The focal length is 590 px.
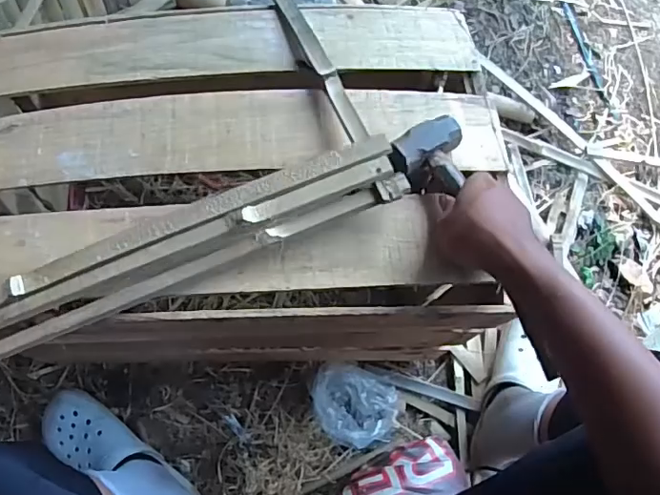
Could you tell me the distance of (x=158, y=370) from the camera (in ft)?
2.834

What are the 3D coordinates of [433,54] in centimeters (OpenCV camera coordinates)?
(12.9, -22.3, 65.2)

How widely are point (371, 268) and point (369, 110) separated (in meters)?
0.177

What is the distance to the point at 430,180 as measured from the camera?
1.858 feet

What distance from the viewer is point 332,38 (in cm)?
64.4

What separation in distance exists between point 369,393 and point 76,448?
16.76 inches

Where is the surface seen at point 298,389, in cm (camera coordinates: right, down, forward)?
(-4.4, 21.2, 85.9)

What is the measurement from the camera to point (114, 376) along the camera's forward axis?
2.712 feet

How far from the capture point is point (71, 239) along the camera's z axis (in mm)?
534

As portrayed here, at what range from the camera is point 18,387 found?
80.4 cm

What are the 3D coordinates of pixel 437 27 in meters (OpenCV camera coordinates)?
(0.141, -0.264, 0.671)

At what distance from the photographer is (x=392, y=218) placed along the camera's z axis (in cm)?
57.8

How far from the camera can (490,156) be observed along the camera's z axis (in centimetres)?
61.6

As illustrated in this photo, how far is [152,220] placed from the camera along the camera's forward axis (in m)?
0.536
